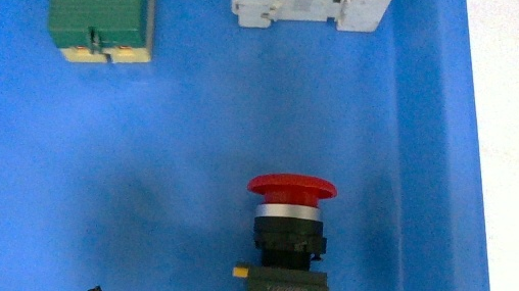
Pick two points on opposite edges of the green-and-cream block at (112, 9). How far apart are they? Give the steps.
Actual span: about 4.8 cm
Endpoints: (49, 9), (153, 9)
Span in pixels = 153 - 49 = 104 px
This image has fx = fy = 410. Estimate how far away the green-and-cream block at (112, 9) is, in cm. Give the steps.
Distance from the camera = focal length * actual span / span in pixels = 410 * 4.8 / 104 = 18.9 cm
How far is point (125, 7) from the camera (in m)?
0.18
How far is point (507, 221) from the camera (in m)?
0.20
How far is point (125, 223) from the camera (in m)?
0.19
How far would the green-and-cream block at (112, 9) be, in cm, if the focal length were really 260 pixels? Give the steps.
Distance from the camera = focal length * actual span / span in pixels = 260 * 4.8 / 104 = 12.0 cm
